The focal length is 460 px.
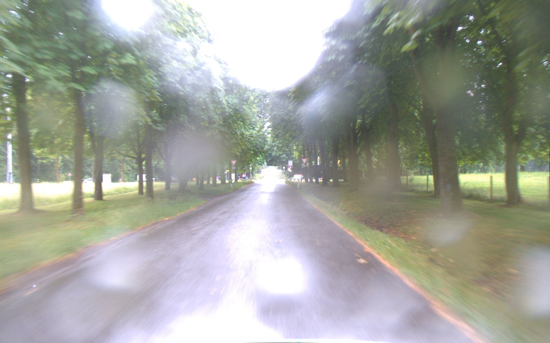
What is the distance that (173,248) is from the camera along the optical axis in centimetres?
940

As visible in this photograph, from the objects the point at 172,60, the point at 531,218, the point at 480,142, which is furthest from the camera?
the point at 480,142

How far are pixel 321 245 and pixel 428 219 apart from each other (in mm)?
7650

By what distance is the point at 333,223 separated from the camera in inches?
552

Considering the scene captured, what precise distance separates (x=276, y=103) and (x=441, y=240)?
25.4 m

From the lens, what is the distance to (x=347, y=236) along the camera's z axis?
10.9 metres

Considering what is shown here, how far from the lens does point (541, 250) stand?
940 centimetres

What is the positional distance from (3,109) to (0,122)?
1830 mm

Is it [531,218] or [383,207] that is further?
[383,207]

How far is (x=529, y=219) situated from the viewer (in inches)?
573

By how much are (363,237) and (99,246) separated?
6042 millimetres

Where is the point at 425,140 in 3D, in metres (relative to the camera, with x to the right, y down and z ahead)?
(10.79, -1.97, 34.13)

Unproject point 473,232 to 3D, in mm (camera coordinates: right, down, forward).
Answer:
(4924, 1559, 11764)

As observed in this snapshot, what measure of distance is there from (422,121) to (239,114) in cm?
1496

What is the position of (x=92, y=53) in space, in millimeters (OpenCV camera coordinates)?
(-6823, -4005, 16866)

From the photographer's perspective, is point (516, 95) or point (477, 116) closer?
point (516, 95)

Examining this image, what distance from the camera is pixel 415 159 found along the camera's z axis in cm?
3715

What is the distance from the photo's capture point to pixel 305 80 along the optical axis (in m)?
18.4

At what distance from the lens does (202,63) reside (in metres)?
23.9

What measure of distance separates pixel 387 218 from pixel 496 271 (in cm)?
928

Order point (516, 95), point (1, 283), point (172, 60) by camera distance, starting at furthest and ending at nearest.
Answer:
point (516, 95)
point (172, 60)
point (1, 283)

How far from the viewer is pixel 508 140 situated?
20.9m

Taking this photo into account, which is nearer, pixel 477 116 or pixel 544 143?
pixel 544 143
